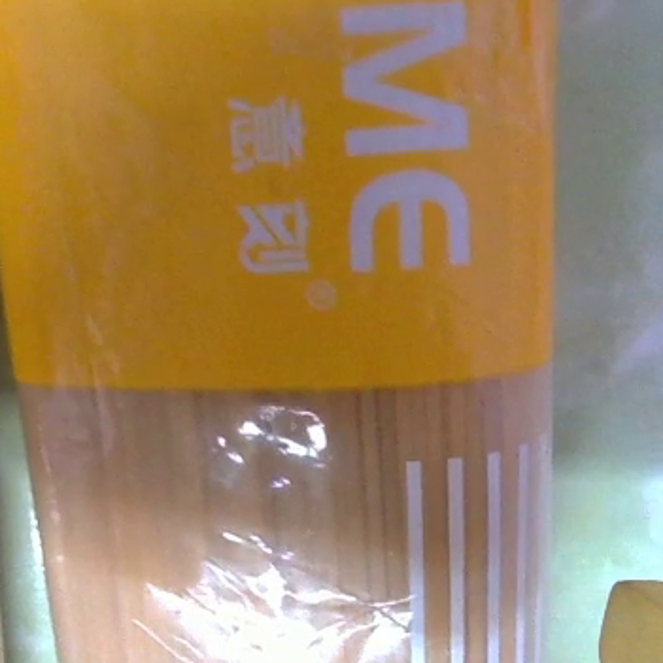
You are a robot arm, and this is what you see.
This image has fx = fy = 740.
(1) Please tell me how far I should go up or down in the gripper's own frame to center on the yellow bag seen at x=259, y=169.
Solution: Up 53 mm.
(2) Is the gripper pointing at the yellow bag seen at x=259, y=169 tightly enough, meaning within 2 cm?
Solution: Nope.
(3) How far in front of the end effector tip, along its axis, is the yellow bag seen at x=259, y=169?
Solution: Roughly 24 mm.
